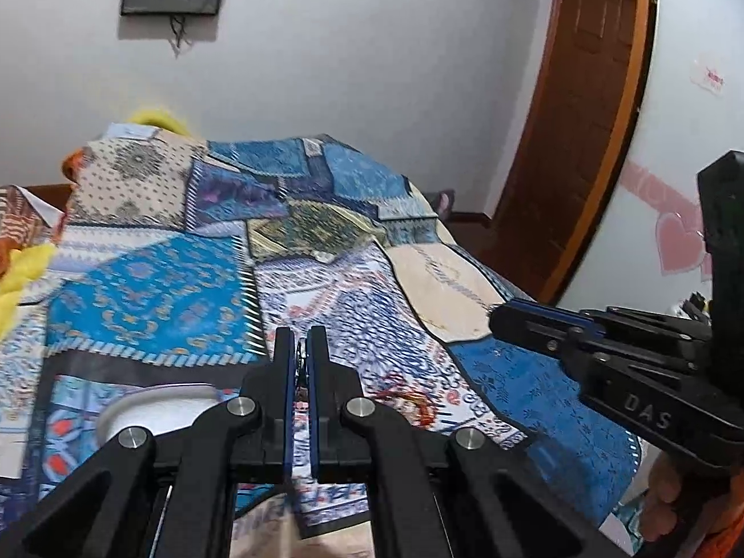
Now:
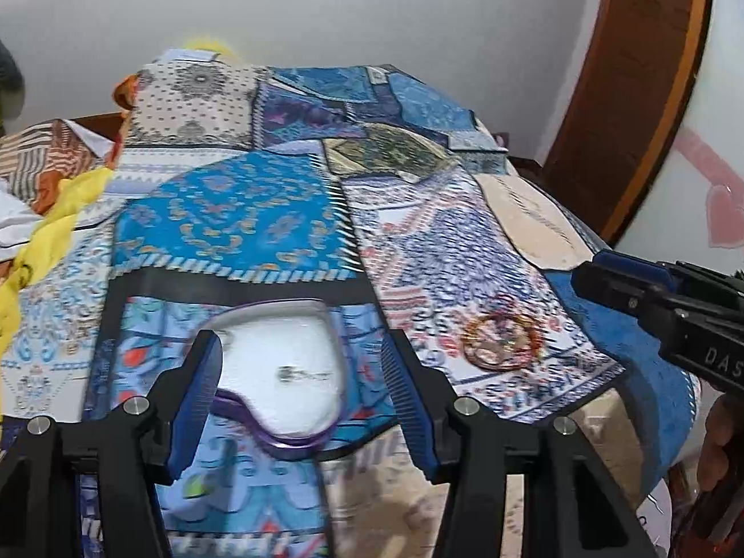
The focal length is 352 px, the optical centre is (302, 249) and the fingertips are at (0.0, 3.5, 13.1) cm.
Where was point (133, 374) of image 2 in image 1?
[61, 442]
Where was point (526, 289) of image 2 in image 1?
[424, 365]
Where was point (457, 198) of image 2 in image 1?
[361, 279]
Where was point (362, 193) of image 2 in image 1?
[273, 278]
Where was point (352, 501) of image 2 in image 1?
out of view
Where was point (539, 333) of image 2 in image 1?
[432, 408]
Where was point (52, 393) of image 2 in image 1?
out of view
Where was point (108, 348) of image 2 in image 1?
[41, 418]
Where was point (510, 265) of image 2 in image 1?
[409, 342]
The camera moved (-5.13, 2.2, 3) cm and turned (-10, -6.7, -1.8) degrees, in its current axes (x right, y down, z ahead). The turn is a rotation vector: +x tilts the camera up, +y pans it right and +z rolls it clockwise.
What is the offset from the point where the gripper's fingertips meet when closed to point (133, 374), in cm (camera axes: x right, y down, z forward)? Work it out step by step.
Match in image 1: (61, 442)
Lens distortion: too large to triangulate
Estimated depth ≈ 20.1 cm
Right of the camera ≈ -11.1 cm
Down from the camera ≈ 8.2 cm
Offset = (right, down, depth) − fingertips = (-11.1, 8.2, 20.1) − (0.0, 3.5, 13.1) = (-11.1, 4.7, 7.0) cm
Would closing now pinch that exact spot? no
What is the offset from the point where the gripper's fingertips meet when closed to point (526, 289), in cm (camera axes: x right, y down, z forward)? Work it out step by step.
Match in image 1: (424, 365)
Lens distortion: too large to triangulate
Estimated depth ≈ 24.8 cm
Right of the camera ≈ 18.6 cm
Down from the camera ≈ 3.3 cm
Offset = (right, down, depth) − fingertips = (18.6, 3.3, 24.8) − (0.0, 3.5, 13.1) = (18.6, -0.2, 11.7) cm
Would closing now pinch that exact spot? no
